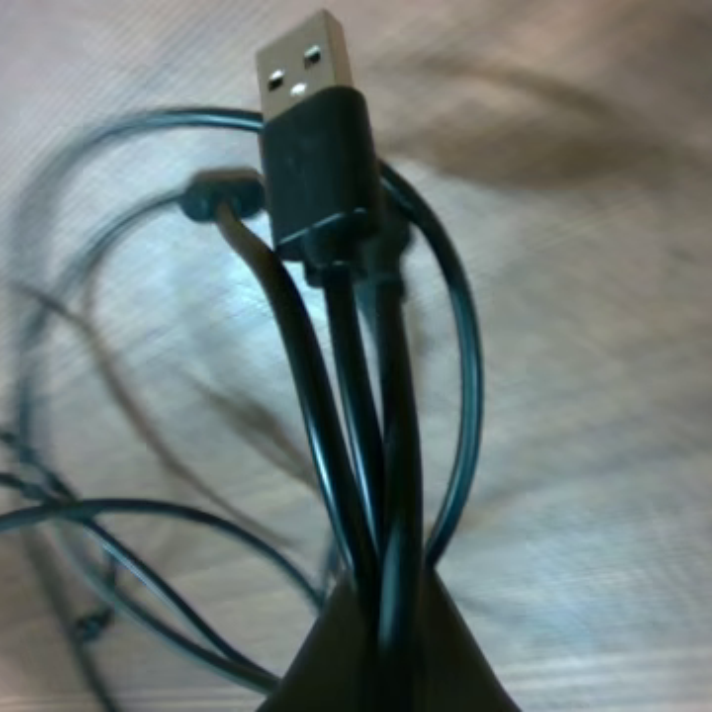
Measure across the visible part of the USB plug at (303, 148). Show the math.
Real size ~ 1.7 cm
Opposite edges: (261, 155), (371, 138)
Size in pixels = sqrt((371 - 261)**2 + (155 - 138)**2) = 111 px
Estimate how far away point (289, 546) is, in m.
0.20
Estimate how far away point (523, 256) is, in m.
0.14
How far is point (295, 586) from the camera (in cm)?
20.0
